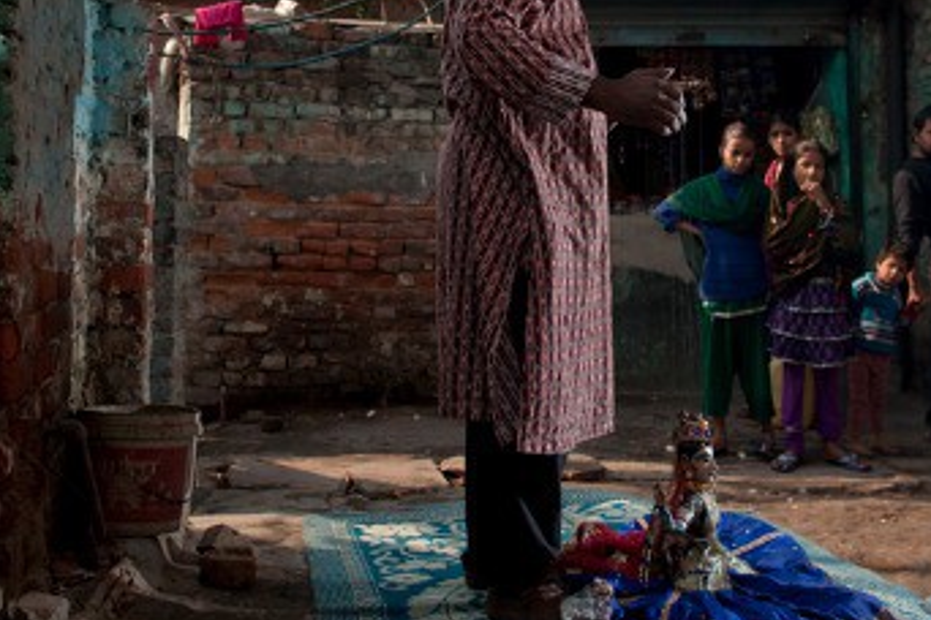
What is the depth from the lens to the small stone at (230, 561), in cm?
324.6
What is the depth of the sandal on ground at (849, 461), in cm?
574.2
